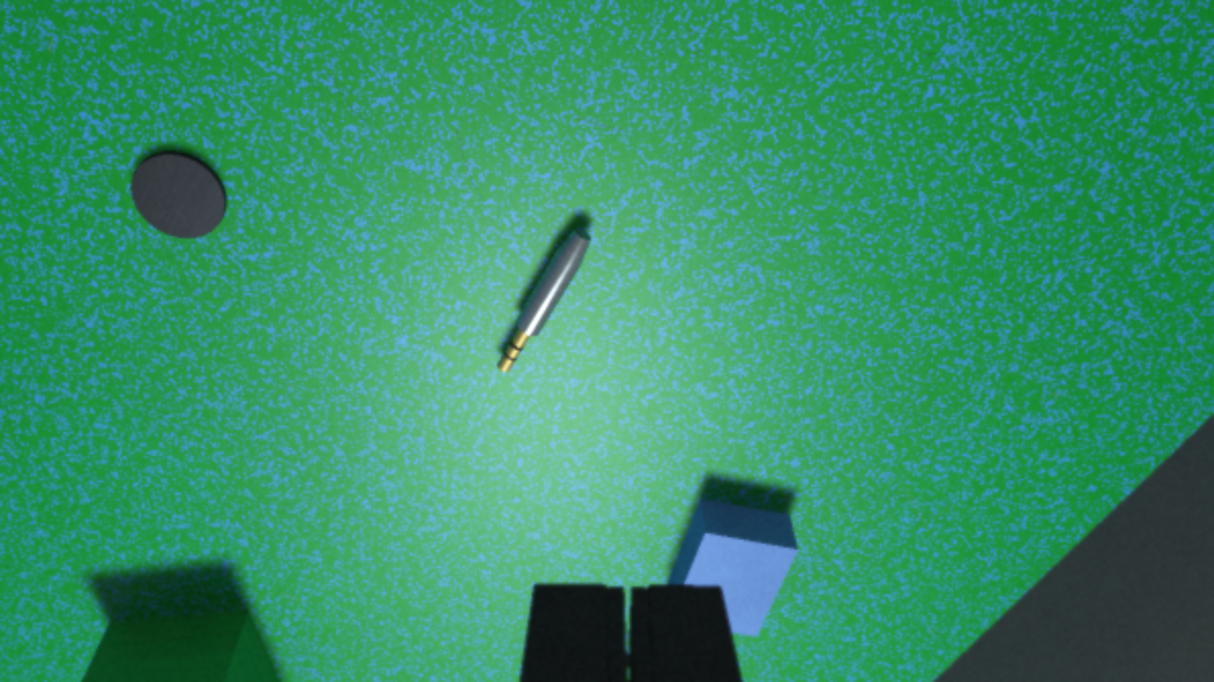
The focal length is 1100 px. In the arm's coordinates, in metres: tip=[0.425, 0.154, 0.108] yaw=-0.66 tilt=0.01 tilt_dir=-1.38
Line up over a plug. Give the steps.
Plug: at (546, 294)
Where the gripper would land: (604, 153)
Gap right in the image ≈ -0.014 m
Gap up in the image ≈ -0.032 m
Image right, in the arm's axes = (cos(yaw), sin(yaw)) = (cos(-0.66), sin(-0.66)) = (0.790, -0.613)
Image up, in the arm's axes = (-sin(yaw), cos(yaw)) = (0.613, 0.790)
Move = gap right × image right + gap up × image up = -0.014 × (0.790, -0.613) + (-0.032) × (0.613, 0.790) = (-0.031, -0.017) m
Goal = tip + move = (0.425, 0.154) + (-0.031, -0.017) = (0.394, 0.137) m
Distance to move = √((-0.031)² + (-0.017)²) = 0.035 m
Lined up already (within 0.02 m)? 0.035 ≥ 0.02, so no
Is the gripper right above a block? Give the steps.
Block: at (738, 558)
Where the gripper would land: (604, 153)
Gap right in the image ≈ 0.037 m
Gap up in the image ≈ -0.110 m
Image right, in the arm's axes = (cos(yaw), sin(yaw)) = (cos(-0.66), sin(-0.66)) = (0.790, -0.613)
Image up, in the arm's axes = (-sin(yaw), cos(yaw)) = (0.613, 0.790)
Move = gap right × image right + gap up × image up = 0.037 × (0.790, -0.613) + (-0.110) × (0.613, 0.790) = (-0.038, -0.110) m
Goal = tip + move = (0.425, 0.154) + (-0.038, -0.110) = (0.387, 0.044) m
Distance to move = √((-0.038)² + (-0.110)²) = 0.116 m
Lined up (within 0.02 m)? 0.116 ≥ 0.02, so no
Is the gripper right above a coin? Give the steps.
Coin: at (178, 194)
Where the gripper would land: (604, 153)
Gap right in the image ≈ -0.097 m
Gap up in the image ≈ -0.009 m
Image right, in the arm's axes = (cos(yaw), sin(yaw)) = (cos(-0.66), sin(-0.66)) = (0.790, -0.613)
Image up, in the arm's axes = (-sin(yaw), cos(yaw)) = (0.613, 0.790)
Move = gap right × image right + gap up × image up = -0.097 × (0.790, -0.613) + (-0.009) × (0.613, 0.790) = (-0.082, 0.052) m
Goal = tip + move = (0.425, 0.154) + (-0.082, 0.052) = (0.343, 0.206) m
Distance to move = √((-0.082)² + 0.052²) = 0.097 m
Lined up (within 0.02 m)? 0.097 ≥ 0.02, so no
